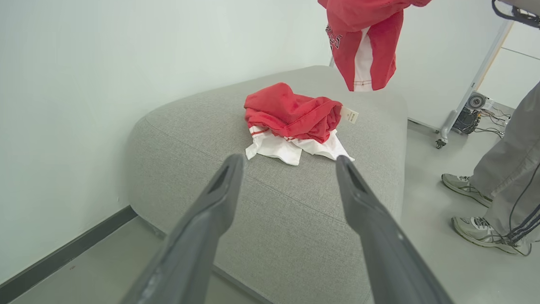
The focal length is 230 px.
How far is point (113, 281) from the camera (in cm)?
47.8
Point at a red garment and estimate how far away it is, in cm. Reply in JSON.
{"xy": [299, 116], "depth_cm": 37.1}
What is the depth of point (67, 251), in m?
0.472
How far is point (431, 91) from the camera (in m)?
1.563
